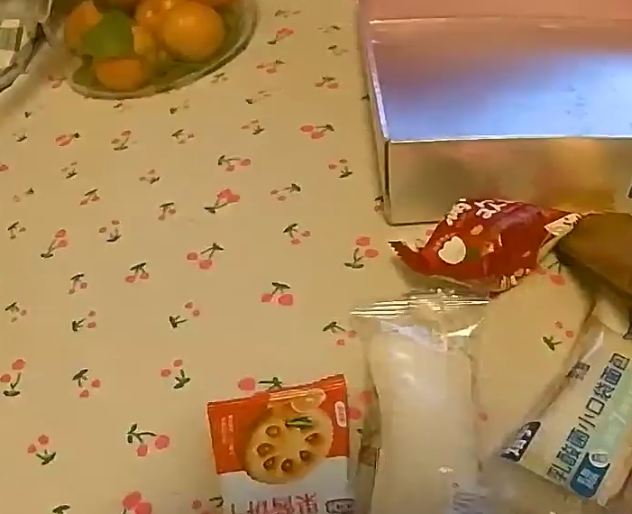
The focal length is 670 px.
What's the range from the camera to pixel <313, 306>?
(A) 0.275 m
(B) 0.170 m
A
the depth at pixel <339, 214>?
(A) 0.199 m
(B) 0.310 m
B
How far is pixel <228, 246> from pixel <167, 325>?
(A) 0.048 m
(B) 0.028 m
A
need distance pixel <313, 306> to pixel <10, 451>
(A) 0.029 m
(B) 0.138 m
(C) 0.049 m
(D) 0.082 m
B
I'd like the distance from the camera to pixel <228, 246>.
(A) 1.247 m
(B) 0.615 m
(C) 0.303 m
C
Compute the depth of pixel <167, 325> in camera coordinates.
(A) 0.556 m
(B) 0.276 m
B
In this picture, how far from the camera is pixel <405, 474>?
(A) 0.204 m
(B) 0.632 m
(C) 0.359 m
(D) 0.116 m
A
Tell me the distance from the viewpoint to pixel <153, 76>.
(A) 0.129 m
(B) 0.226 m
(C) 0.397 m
C
